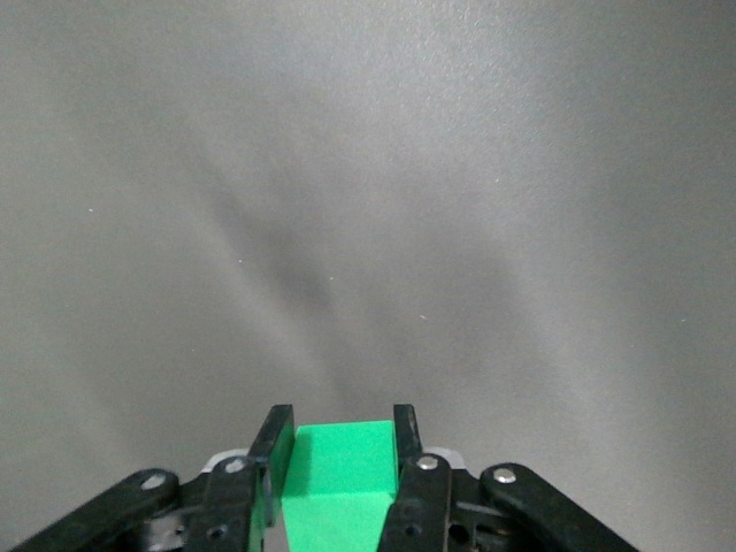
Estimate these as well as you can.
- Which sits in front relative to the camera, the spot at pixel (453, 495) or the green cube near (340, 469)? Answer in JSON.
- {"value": "spot at pixel (453, 495)"}
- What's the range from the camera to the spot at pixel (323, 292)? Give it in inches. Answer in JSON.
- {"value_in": 9.6}
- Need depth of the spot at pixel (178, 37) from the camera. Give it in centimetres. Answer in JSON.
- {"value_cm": 21.7}
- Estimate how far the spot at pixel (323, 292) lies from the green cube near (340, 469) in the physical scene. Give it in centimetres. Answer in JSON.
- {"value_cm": 12.1}
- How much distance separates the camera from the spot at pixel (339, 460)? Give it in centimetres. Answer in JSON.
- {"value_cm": 13.9}
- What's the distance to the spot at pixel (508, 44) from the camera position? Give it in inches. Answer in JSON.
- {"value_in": 7.9}
